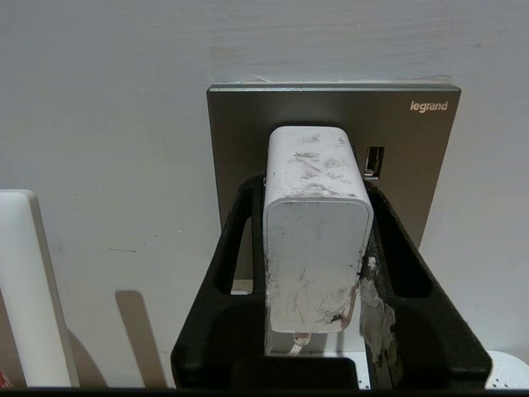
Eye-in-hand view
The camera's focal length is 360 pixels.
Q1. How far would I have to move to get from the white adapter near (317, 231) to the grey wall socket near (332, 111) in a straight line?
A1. Best guess: 0.044 m.

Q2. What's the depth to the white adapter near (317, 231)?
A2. Around 0.101 m.

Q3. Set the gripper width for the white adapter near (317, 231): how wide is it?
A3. Something like 0.030 m.

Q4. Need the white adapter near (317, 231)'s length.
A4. I'd say 0.071 m.

